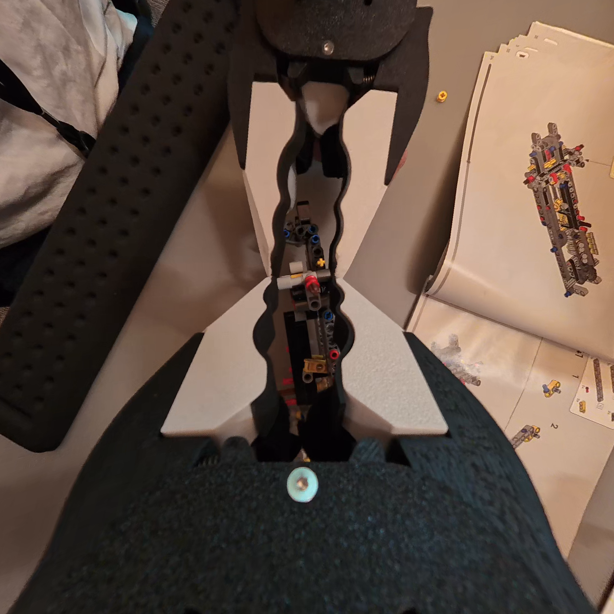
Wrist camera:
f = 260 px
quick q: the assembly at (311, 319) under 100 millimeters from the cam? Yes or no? no
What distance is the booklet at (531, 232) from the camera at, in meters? 0.22 meters
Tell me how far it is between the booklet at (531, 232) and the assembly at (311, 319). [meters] 0.21 meters
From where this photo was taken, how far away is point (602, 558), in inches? 9 inches
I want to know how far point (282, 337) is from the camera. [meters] 0.25 meters
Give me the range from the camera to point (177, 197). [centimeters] 24 centimeters
